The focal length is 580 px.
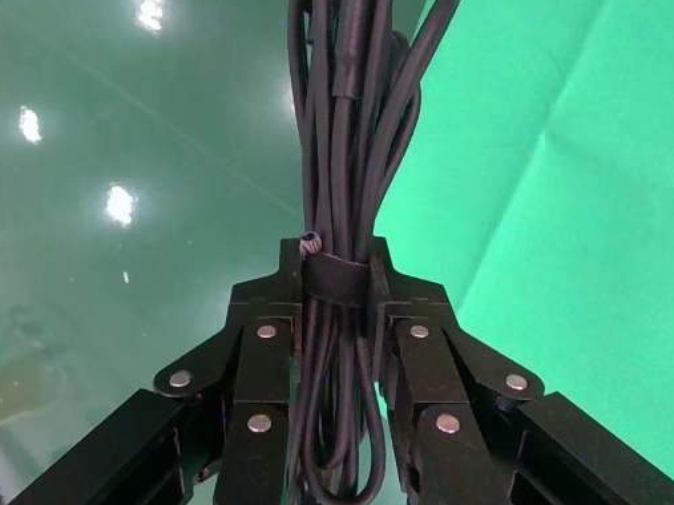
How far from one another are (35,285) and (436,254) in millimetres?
706

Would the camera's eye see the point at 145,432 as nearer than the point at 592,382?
Yes

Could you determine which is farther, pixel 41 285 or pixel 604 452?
pixel 41 285

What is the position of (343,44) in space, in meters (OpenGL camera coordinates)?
(0.001, 0.051, -0.141)

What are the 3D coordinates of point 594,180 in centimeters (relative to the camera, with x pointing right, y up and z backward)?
(16.3, 4.6, -37.6)

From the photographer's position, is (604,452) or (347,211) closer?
(604,452)

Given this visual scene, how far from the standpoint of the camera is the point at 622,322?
391mm

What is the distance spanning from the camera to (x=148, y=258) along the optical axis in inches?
26.76

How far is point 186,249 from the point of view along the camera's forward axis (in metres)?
0.63

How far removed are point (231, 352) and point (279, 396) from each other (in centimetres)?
2.1

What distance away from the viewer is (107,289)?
755 mm

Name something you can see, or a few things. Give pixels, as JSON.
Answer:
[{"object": "data cable", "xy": [354, 122]}]

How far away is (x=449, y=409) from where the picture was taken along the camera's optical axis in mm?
99

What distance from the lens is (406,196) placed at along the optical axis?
455 millimetres

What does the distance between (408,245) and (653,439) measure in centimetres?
21.4

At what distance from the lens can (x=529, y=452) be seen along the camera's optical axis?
10.3 cm

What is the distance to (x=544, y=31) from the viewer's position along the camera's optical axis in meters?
0.37

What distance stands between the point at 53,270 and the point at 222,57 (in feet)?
1.61
